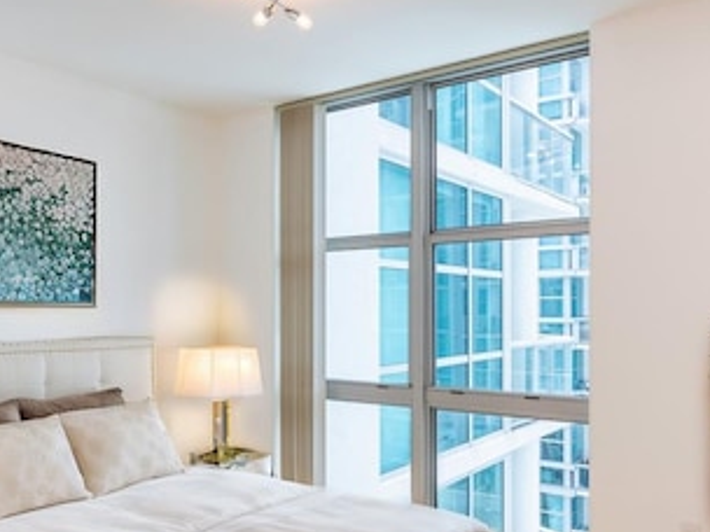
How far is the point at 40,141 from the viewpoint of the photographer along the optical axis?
3729mm

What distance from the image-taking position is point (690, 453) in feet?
10.6

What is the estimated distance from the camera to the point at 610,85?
3498 mm

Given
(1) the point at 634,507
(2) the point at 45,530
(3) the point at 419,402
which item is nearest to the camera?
(2) the point at 45,530

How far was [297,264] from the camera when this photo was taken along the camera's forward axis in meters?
4.52

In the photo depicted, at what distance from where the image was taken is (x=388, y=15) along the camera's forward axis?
328 centimetres

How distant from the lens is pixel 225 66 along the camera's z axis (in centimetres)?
387

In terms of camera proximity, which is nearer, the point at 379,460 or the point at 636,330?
the point at 636,330

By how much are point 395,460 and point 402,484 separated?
5.5 inches

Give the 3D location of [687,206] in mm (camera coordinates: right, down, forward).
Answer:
(1420, -244, 3315)

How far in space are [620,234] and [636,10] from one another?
98 cm

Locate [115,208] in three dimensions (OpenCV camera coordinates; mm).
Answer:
(-1429, -334, 4157)

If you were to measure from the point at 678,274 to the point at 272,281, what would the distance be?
230 centimetres

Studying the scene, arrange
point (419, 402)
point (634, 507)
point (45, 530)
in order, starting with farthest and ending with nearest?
point (419, 402)
point (634, 507)
point (45, 530)

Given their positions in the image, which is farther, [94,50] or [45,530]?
[94,50]

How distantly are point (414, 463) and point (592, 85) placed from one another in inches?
86.3

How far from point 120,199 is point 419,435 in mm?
2236

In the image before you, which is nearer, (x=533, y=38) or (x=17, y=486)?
(x=17, y=486)

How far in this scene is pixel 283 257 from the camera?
458 centimetres

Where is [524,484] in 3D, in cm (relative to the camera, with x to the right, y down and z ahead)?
(89, 118, 390)

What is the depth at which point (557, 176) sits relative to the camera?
12.6 feet

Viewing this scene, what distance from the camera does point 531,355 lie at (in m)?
3.86

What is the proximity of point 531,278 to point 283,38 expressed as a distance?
1.75 meters
